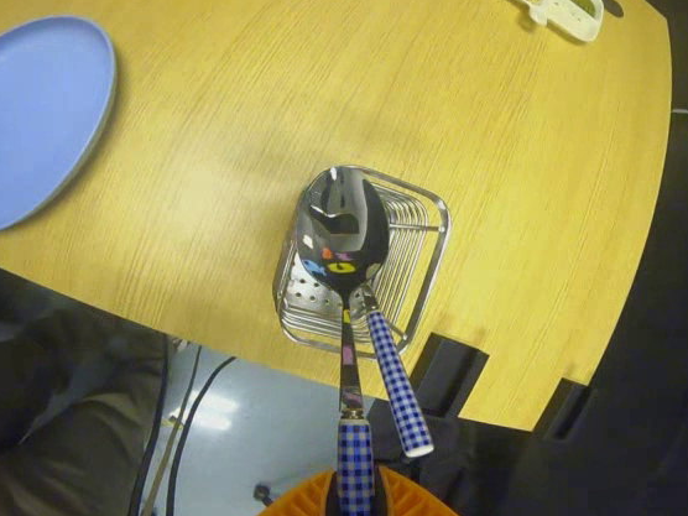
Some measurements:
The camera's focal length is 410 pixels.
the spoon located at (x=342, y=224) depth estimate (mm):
182
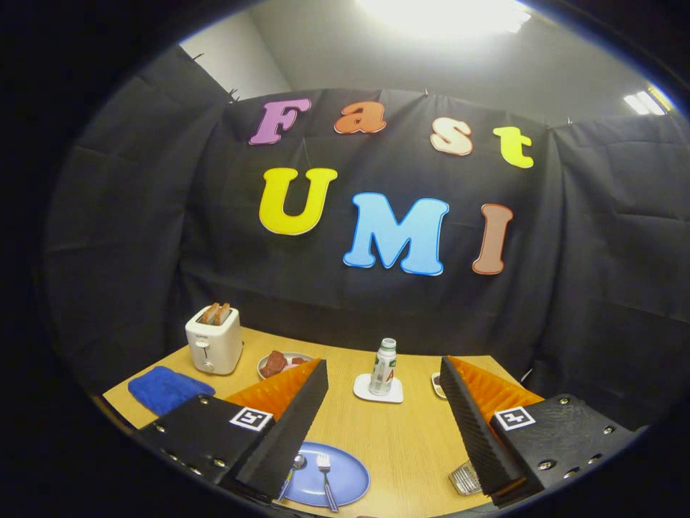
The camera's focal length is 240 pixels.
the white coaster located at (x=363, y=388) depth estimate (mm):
549
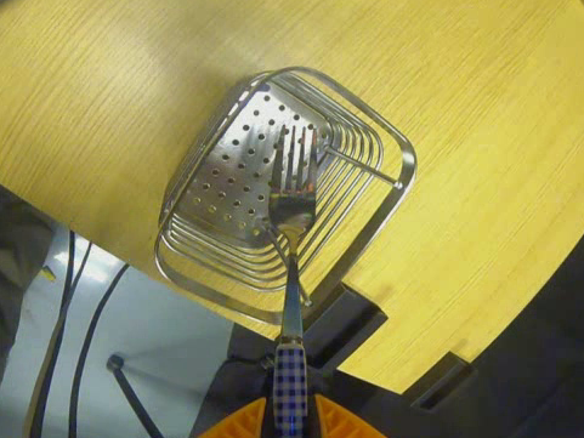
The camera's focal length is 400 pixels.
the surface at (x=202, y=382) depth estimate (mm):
1039
